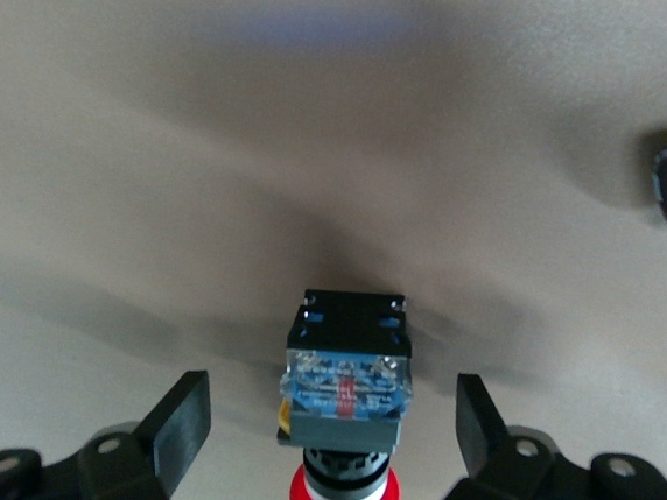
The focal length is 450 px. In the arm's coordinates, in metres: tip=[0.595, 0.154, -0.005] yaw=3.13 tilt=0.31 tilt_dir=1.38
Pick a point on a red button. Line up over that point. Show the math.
Red button: pixel (339, 389)
Going straight down, the gripper lands at: (337, 386)
Offset right in the picture ≈ 0.005 m
Offset up in the picture ≈ 0.027 m
Picture right, in the arm's axes = (cos(yaw), sin(yaw)) = (cos(3.13), sin(3.13)) = (-1.000, 0.012)
Picture up, in the arm's axes = (-sin(yaw), cos(yaw)) = (-0.012, -1.000)
Move = offset right × picture right + offset up × picture up = 0.005 × (-1.000, 0.012) + 0.027 × (-0.012, -1.000) = (-0.005, -0.027) m
New position = tip + move = (0.595, 0.154) + (-0.005, -0.027) = (0.590, 0.127) m
Length of the move = √((-0.005)² + (-0.027)²) = 0.027 m
Lined up before the move (within 0.02 m)? 0.027 ≥ 0.02, so no
